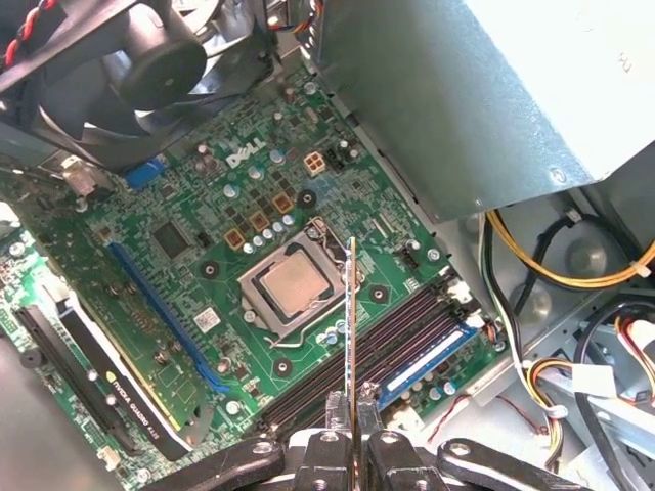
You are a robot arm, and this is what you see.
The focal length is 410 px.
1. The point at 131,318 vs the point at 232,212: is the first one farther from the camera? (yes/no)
No
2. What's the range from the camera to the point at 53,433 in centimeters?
22.8cm
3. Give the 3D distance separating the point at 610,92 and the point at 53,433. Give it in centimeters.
30.4cm
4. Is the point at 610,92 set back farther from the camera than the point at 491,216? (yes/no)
No
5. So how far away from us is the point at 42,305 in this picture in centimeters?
24.2cm
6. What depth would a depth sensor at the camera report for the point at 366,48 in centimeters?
19.2cm
